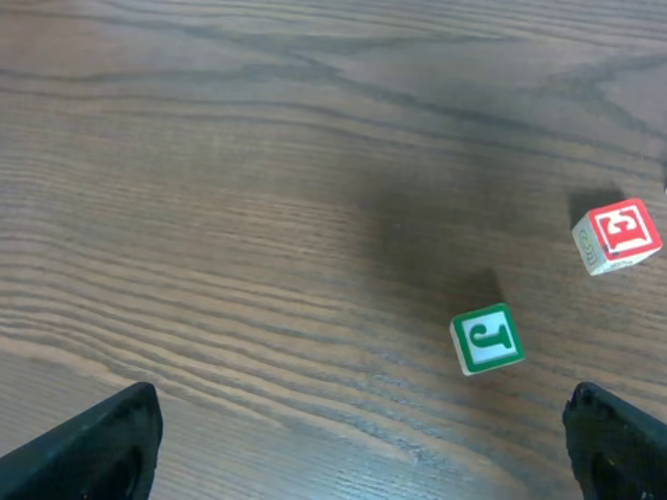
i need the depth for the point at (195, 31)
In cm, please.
37.4 cm
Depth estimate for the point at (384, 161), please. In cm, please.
30.4 cm
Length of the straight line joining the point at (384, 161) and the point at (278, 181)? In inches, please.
2.9 in
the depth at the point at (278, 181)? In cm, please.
31.5 cm
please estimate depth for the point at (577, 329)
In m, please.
0.248 m
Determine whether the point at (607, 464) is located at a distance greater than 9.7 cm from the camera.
no
